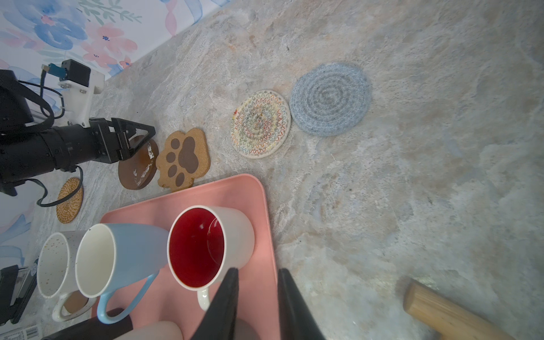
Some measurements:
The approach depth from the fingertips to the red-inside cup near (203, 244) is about 14.5 cm.
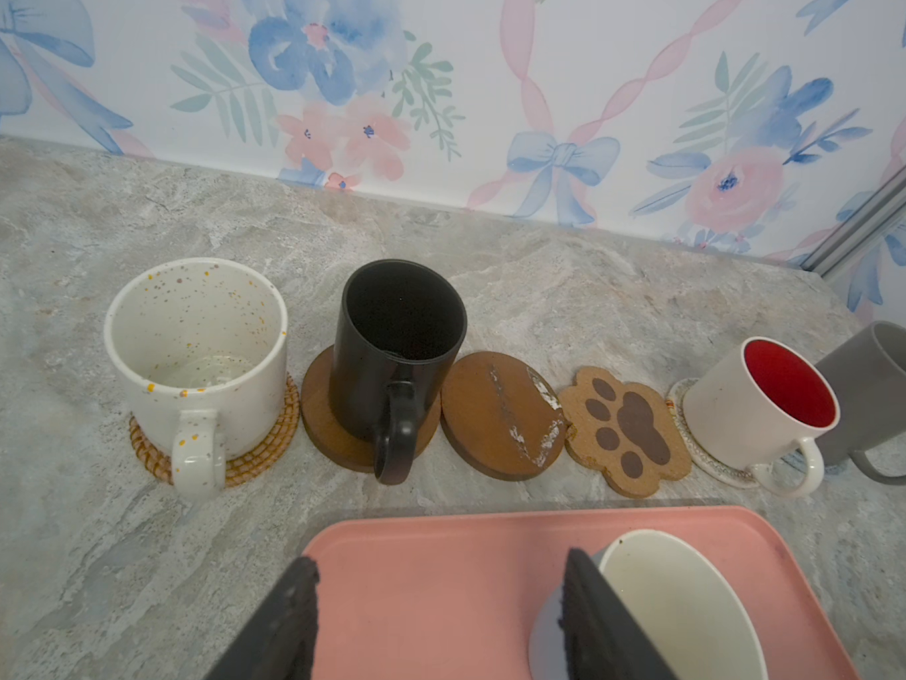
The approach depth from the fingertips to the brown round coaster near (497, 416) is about 22.8 cm.
